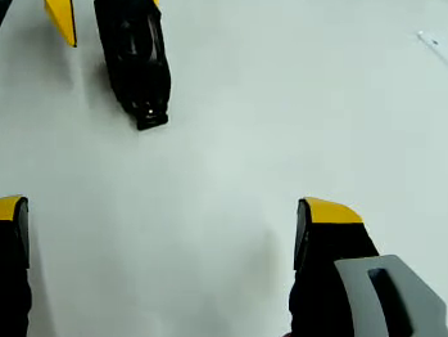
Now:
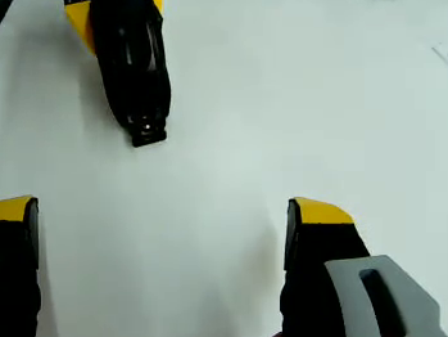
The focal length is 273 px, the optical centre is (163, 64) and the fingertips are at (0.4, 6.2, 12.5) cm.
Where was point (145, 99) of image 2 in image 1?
[148, 85]
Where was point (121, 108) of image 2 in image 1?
[125, 95]
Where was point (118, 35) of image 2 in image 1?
[123, 27]
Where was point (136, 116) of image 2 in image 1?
[140, 102]
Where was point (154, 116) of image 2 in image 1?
[156, 101]
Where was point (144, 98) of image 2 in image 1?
[147, 84]
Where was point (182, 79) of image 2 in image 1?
[181, 69]
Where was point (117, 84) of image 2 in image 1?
[121, 72]
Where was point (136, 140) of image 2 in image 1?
[141, 124]
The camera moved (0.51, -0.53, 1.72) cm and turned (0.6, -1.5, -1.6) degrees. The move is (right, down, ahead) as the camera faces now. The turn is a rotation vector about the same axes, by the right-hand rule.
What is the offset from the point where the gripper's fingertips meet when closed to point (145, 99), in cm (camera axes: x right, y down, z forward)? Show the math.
Match in image 1: (148, 85)
Lens distortion: small
Without the rotation = (148, 85) rotated by (-0.6, 1.5, 1.6) degrees = (155, 88)
Shift in y = 88 − 99 = -11 px
Pixels from centre = 88 − 64 = 24 px
Depth = (focal length × move down − pixels from centre × move ahead) / shift = (273 × (-0.53) − 24 × 1.72) / (-11) = (-144.69 − 41.28) / (-11) = -185.97 / (-11) = 16.9 cm
Right of the camera = (x − centre x) × depth / focal length = (145 − 163) × 16.9 / 273 = -1.1 cm
Down from the camera = (y − centre y) × depth / focal length = (99 − 64) × 16.9 / 273 = 2.2 cm
From the fingertips = (right, down, depth) − fingertips = (-1.1, 2.2, 16.9) − (0.4, 6.2, 12.5) = (-1.5, -4.0, 4.4) cm
Would the fingertips close on that exact spot? no
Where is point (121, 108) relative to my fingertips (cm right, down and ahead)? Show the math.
Match in image 1: (125, 95)
Lens distortion: too large to triangulate
Estimated depth ≈ 17.6 cm
Right of the camera = (x − centre x) × depth / focal length = (121 − 163) × 17.6 / 273 = -2.7 cm
Down from the camera = (y − centre y) × depth / focal length = (108 − 64) × 17.6 / 273 = 2.8 cm
From the fingertips = (right, down, depth) − fingertips = (-2.7, 2.8, 17.6) − (0.4, 6.2, 12.5) = (-3.1, -3.4, 5.1) cm
Would the fingertips close on that exact spot? no
